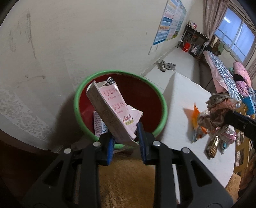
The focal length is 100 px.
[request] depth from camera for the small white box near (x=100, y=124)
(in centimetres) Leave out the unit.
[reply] 37
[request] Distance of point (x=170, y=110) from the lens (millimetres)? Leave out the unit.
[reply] 294
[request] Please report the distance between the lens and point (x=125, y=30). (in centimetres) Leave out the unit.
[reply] 35
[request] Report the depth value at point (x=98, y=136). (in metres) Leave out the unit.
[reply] 0.36
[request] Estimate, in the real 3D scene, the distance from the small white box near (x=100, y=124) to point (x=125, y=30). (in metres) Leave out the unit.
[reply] 0.41
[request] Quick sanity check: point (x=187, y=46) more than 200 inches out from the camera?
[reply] Nope
